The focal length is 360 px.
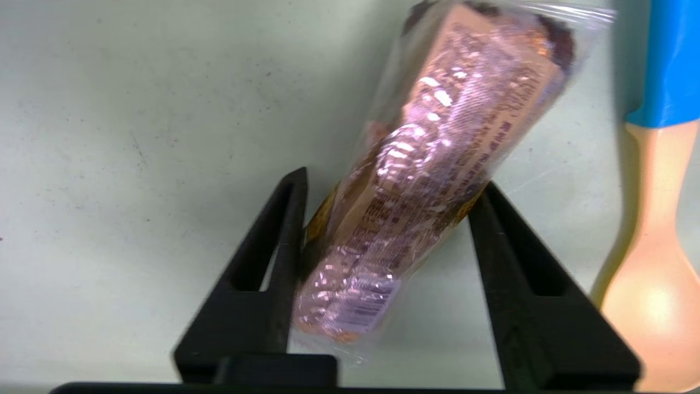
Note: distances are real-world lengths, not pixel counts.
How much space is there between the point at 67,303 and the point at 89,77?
0.103m

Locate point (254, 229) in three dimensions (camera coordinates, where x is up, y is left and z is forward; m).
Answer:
(-0.008, 0.027, 0.098)

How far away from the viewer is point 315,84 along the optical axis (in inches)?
4.69

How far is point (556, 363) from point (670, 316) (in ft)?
0.339

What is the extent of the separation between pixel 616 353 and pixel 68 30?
17.8 centimetres

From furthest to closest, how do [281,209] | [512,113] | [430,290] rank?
[430,290], [281,209], [512,113]

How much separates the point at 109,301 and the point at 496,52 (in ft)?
0.583

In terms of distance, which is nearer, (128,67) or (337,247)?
(337,247)

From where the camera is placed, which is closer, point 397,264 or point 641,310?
point 397,264

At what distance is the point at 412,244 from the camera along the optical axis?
0.335 ft

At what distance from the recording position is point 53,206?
14.2cm

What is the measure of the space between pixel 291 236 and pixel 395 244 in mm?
30

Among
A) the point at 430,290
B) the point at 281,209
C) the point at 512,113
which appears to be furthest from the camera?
the point at 430,290

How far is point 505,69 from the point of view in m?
0.082

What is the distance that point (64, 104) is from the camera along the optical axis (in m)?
0.127

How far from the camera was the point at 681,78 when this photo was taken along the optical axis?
0.097 metres

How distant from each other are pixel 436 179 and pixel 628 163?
7.7 centimetres

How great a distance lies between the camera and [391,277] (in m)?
0.106

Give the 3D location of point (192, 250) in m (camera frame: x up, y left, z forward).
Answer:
(-0.021, 0.065, 0.144)

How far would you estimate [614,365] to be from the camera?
2.57 inches

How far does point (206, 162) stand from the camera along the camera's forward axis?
131 mm

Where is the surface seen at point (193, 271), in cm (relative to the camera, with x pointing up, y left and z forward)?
(-3.0, 6.6, 14.7)
